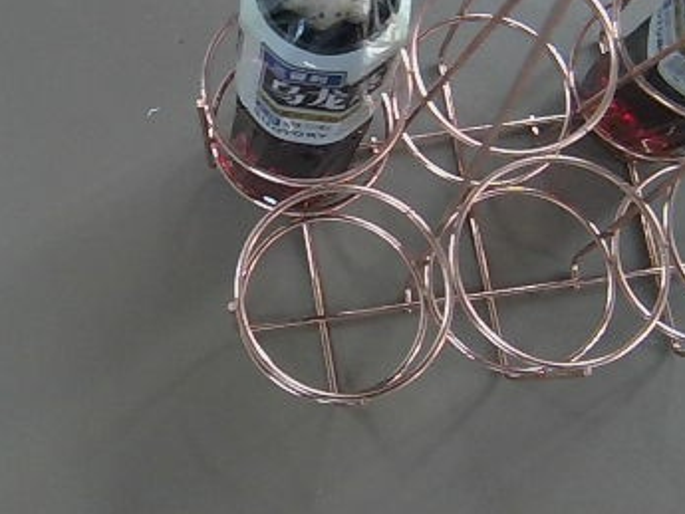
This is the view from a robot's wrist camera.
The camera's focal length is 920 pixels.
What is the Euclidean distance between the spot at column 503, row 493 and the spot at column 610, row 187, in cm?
Around 16.9 cm.
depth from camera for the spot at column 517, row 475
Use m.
Around 0.472 m.
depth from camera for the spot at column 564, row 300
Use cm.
Around 49.1 cm.
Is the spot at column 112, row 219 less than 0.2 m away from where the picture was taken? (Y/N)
N.
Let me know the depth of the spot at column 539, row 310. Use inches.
Around 19.2 in.
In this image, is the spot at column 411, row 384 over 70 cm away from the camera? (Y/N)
N.
